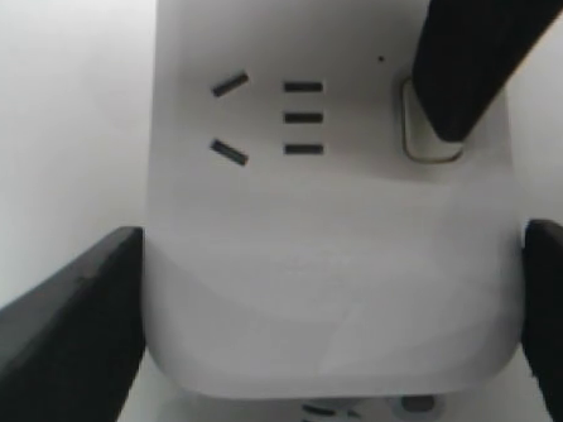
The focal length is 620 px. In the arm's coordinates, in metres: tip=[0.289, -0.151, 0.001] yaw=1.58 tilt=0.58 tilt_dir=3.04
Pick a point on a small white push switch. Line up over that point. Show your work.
Small white push switch: pixel (419, 153)
Where the gripper would land: (337, 294)
Offset right in the image: about 0.012 m
Offset up in the image: about 0.024 m
Image right, in the arm's axes = (cos(yaw), sin(yaw)) = (cos(1.58), sin(1.58)) = (-0.009, 1.000)
Image up, in the arm's axes = (-sin(yaw), cos(yaw)) = (-1.000, -0.009)
Move = offset right * image right + offset up * image up = 0.012 * (-0.009, 1.000) + 0.024 * (-1.000, -0.009) = (-0.024, 0.012) m
New position = tip + move = (0.289, -0.151) + (-0.024, 0.012) = (0.265, -0.139) m
Distance to move = sqrt((-0.024)^2 + 0.012^2) = 0.027 m
Lined up already (within 0.02 m)? 0.027 >= 0.02, so no
